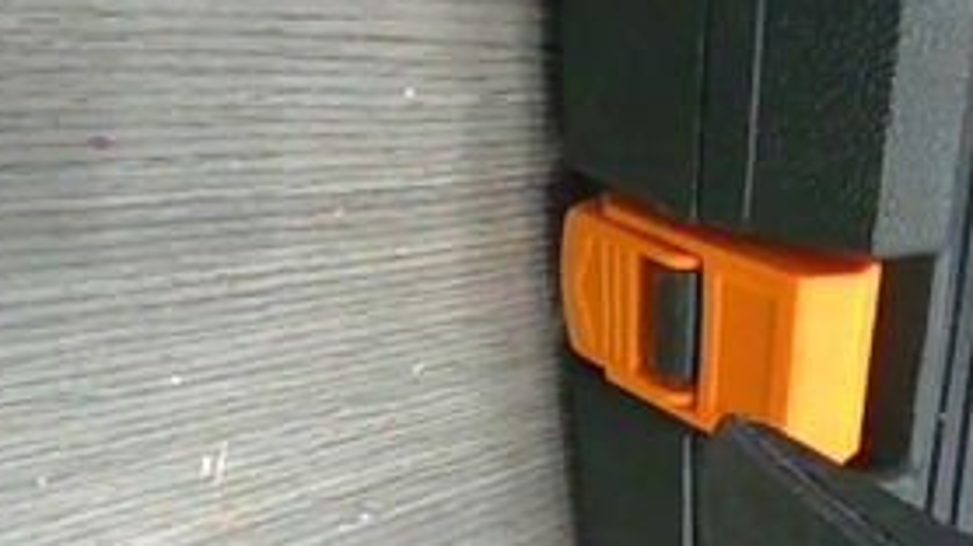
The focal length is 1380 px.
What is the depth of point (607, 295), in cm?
23.3
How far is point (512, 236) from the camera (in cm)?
24.0
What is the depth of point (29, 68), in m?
0.159
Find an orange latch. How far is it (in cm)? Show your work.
Pixel: (708, 323)
Endpoints: (566, 288), (865, 364)
Span in the image = sqrt((865 - 566)^2 + (364 - 288)^2) = 309 px
Real span: about 5.1 cm
Distance from the camera = focal length * real span / span in the image = 1380 * 5.1 / 309 = 22.8 cm
